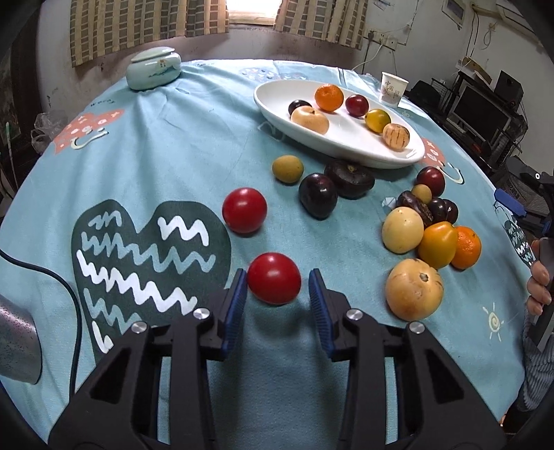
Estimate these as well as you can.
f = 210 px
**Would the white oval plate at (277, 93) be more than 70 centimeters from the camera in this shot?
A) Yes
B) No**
B

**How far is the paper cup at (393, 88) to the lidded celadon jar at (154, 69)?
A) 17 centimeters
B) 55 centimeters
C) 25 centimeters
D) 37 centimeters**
B

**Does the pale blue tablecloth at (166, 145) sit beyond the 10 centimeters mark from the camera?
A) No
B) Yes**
B

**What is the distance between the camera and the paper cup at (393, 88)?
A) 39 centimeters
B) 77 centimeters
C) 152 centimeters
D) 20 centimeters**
A

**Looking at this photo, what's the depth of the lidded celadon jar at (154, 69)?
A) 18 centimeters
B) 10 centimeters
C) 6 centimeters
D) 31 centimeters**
D

